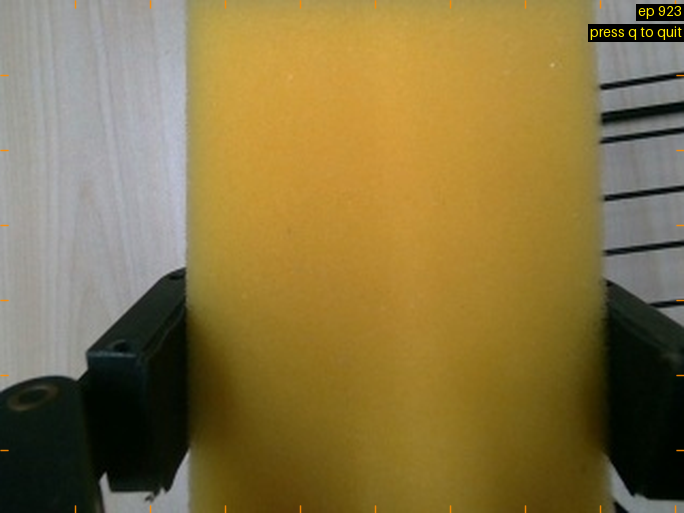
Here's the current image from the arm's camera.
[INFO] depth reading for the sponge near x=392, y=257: 67 mm
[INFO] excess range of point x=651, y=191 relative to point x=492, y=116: 113 mm
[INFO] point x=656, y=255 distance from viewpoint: 178 mm
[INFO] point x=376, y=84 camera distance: 66 mm
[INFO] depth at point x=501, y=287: 68 mm
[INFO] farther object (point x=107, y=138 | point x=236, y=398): point x=107, y=138
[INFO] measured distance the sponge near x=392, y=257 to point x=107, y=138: 173 mm
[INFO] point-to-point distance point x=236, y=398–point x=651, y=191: 179 mm
